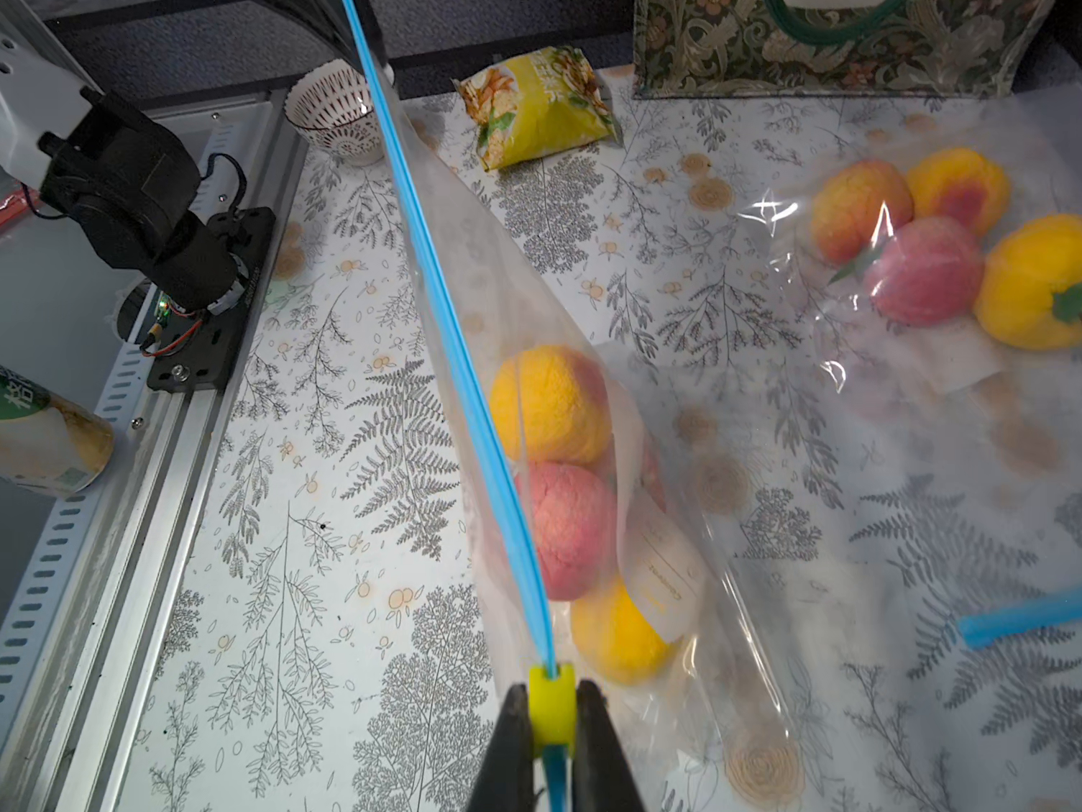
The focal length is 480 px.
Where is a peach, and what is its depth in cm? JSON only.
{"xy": [868, 190], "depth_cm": 33.7}
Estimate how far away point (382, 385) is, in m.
0.391
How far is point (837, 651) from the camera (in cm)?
27.4
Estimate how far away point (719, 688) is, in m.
0.273
